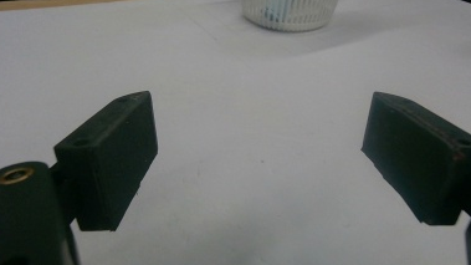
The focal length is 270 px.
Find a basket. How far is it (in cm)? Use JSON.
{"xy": [292, 4], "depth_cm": 31.0}
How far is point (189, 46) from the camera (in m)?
0.287
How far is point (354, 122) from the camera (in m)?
0.219
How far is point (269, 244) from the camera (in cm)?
13.9
